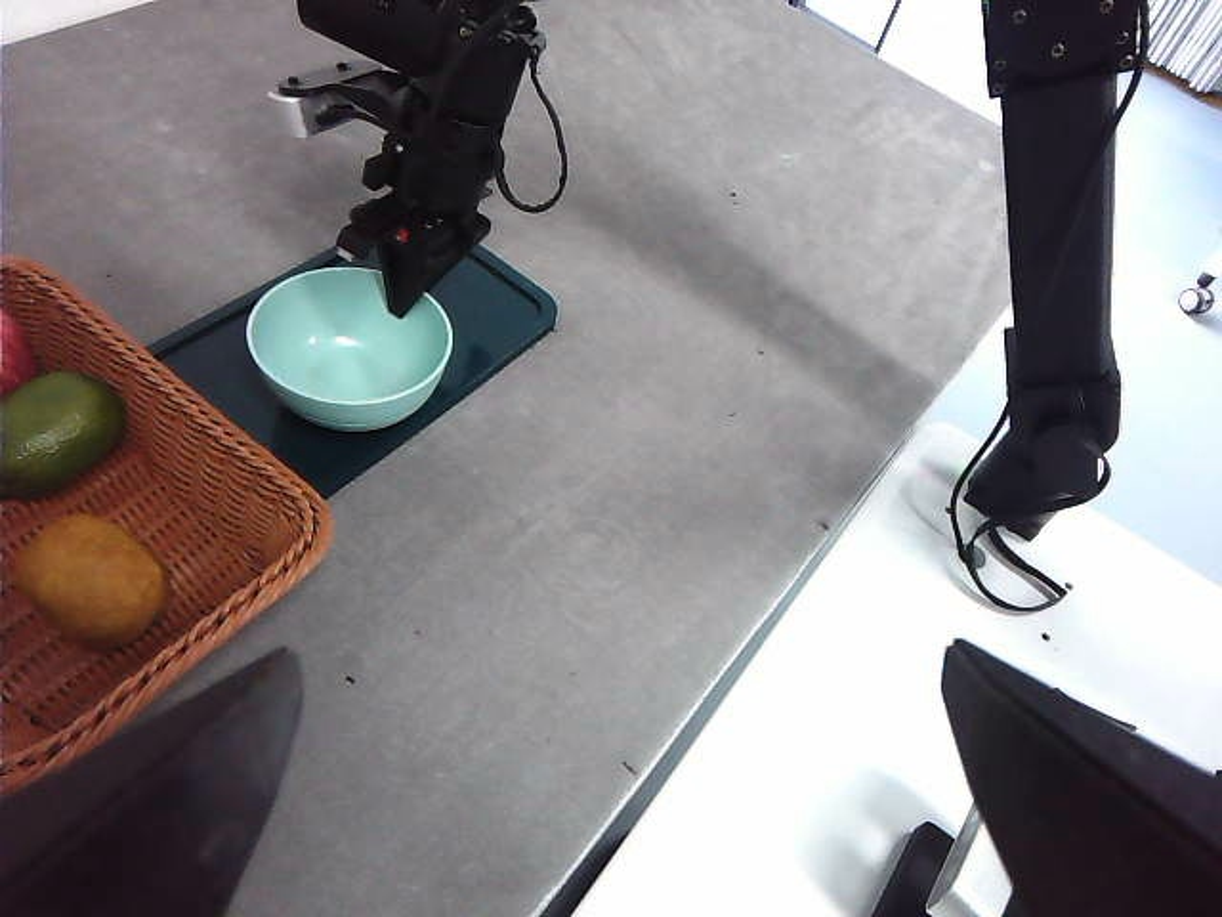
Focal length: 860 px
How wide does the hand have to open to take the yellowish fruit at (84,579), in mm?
68 millimetres

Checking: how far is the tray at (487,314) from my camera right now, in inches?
The tray at (487,314) sits about 25.7 inches away.

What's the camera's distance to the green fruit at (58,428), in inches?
It's 18.4 inches away.

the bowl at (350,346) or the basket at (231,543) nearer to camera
Pretty sure it's the basket.

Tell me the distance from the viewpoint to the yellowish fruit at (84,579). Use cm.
Maybe 42.3 centimetres.

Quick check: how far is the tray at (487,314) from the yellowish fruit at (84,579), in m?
Close to 0.326 metres.

